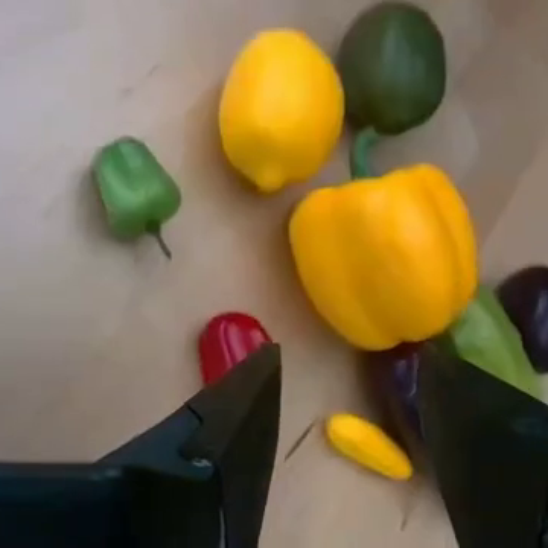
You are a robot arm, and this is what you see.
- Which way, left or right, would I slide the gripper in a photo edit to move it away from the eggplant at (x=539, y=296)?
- left
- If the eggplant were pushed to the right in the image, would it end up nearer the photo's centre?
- no
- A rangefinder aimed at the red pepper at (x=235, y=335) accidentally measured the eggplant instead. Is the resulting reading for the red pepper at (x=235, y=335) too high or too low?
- too high
